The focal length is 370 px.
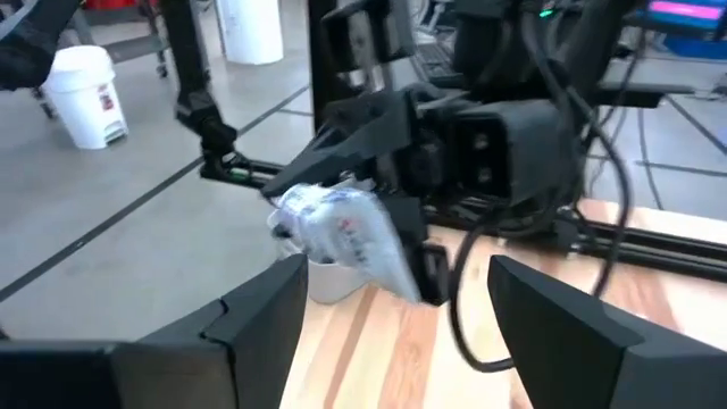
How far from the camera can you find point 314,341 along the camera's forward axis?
45.3 centimetres

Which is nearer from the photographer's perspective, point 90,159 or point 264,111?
point 90,159

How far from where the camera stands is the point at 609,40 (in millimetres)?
435

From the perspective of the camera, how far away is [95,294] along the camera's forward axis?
161.8 centimetres

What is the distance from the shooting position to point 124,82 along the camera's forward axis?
3.996 meters

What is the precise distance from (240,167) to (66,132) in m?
3.176

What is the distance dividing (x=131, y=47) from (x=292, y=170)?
4457mm

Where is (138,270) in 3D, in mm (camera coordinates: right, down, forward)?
(-1074, 305, 1741)

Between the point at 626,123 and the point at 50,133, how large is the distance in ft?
16.271

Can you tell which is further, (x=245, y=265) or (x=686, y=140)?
(x=686, y=140)

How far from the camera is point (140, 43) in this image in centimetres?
374.0

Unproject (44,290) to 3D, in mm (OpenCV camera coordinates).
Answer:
(-1425, 373, 1632)

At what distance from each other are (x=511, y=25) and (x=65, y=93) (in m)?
3.208

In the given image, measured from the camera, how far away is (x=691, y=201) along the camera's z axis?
234.4 centimetres

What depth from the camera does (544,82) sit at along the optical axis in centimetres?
25.6

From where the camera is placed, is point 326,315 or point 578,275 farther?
point 578,275

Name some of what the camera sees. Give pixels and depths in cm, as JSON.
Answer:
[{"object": "tube", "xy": [341, 233], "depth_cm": 12.6}]

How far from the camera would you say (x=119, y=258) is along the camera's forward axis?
181.2 centimetres
